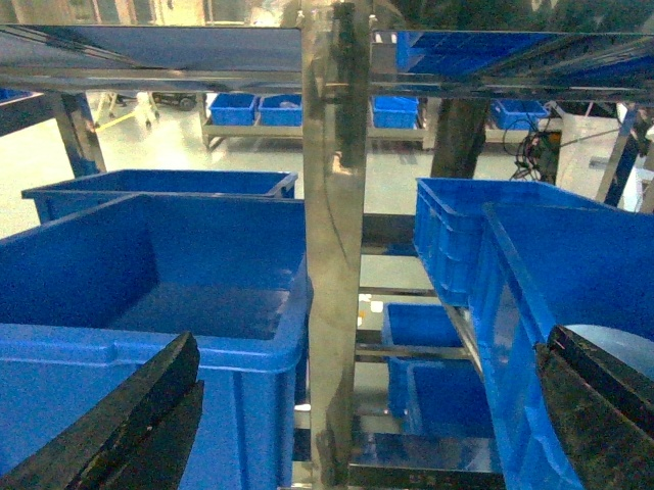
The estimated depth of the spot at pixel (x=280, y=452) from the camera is 32.2 cm.
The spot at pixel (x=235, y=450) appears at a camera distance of 30.0 cm.
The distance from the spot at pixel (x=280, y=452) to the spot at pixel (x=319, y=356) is 7.9 cm.
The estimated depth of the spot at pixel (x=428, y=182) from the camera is 107.2 cm.
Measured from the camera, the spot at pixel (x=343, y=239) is 27.7 cm away.
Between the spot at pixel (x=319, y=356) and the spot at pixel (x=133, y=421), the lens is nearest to the spot at pixel (x=133, y=421).
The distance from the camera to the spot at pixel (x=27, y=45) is 33.0 cm.
